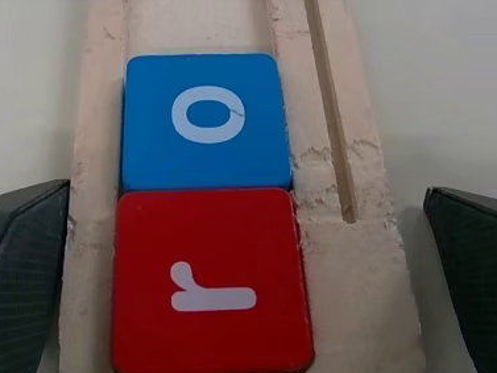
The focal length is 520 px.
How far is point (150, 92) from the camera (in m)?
0.100
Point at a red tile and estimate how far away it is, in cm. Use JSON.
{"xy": [210, 305], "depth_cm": 8.0}
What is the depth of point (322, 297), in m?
0.087
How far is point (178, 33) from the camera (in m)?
0.115
